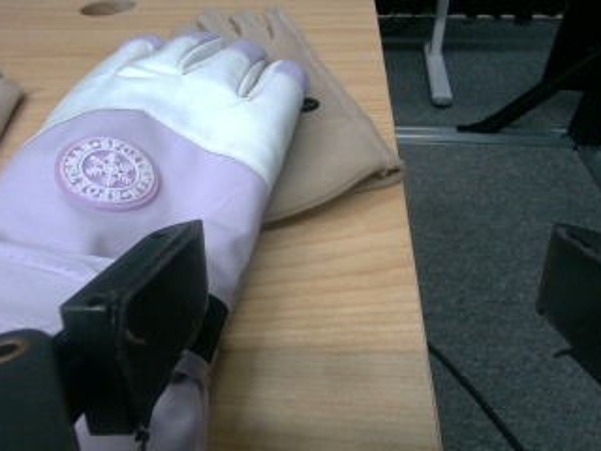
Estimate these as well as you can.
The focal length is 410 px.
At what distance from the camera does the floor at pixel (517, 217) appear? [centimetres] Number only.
98.6

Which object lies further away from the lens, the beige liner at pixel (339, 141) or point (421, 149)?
point (421, 149)

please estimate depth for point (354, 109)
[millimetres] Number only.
220

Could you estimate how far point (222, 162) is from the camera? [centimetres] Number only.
14.9

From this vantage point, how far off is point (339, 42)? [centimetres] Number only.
31.0

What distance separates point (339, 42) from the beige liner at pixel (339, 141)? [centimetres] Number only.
15.5

